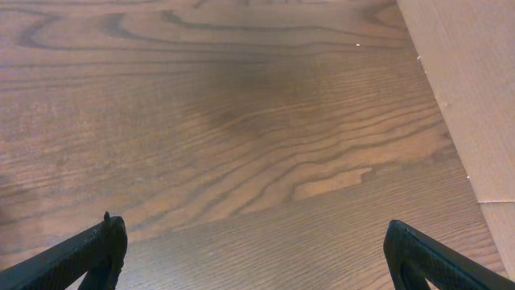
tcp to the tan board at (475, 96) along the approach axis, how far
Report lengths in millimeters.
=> 288 mm in the pointing direction.
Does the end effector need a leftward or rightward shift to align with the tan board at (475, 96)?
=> My answer: right.
